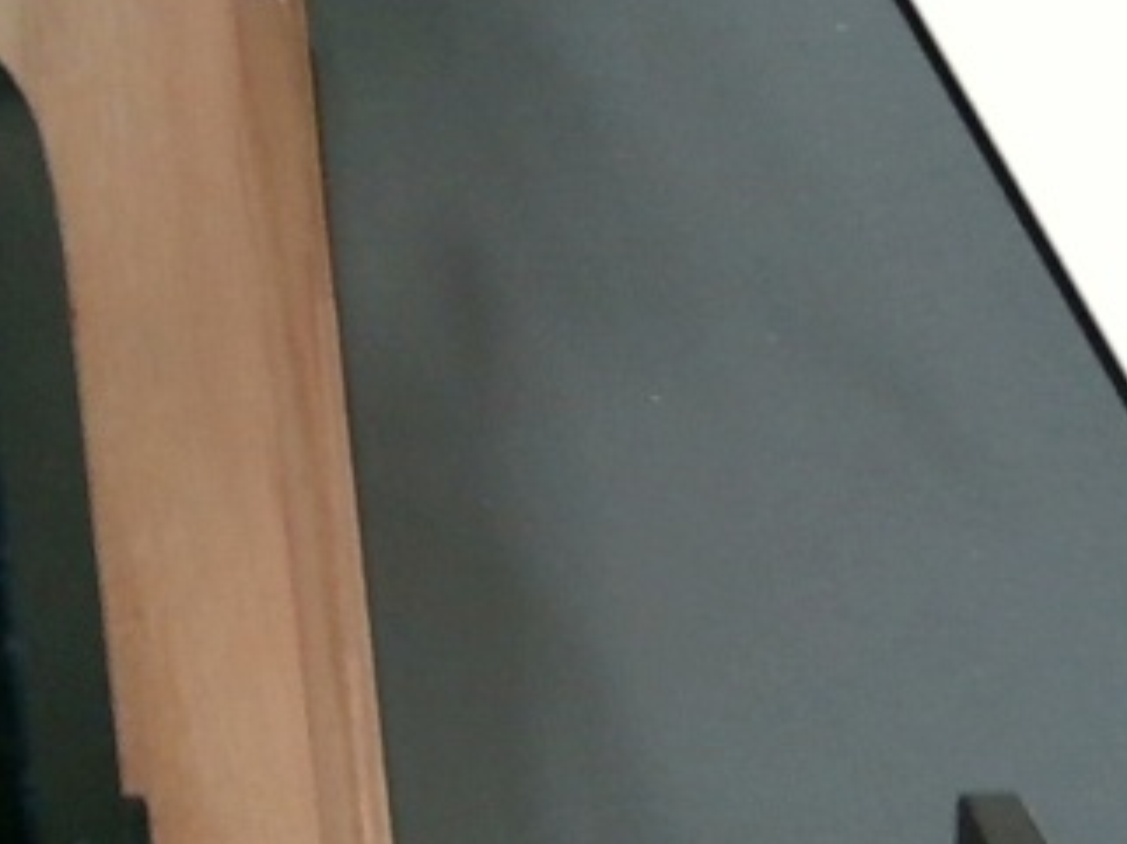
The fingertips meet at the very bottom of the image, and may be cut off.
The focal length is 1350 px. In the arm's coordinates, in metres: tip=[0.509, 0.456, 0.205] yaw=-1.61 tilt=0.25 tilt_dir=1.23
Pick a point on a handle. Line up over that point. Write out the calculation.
Handle: pixel (57, 835)
Going straight down, the gripper lands at: (794, 501)
Gap right in the picture ≈ -0.028 m
Gap up in the picture ≈ 0.015 m, after correcting for the viewing angle (in raw pixels, the point is below the landing spot)
Picture right, in the arm's axes = (cos(yaw), sin(yaw)) = (cos(-1.61), sin(-1.61)) = (-0.039, -0.999)
Picture up, in the arm's axes = (-sin(yaw), cos(yaw)) = (0.999, -0.039)
Move = gap right × picture right + gap up × picture up = -0.028 × (-0.039, -0.999) + 0.015 × (0.999, -0.039) = (0.016, 0.027) m
New position = tip + move = (0.509, 0.456) + (0.016, 0.027) = (0.525, 0.483) m
Length of the move = √(0.016² + 0.027²) = 0.031 m
Lined up before the move (within 0.02 m)? 0.031 ≥ 0.02, so no
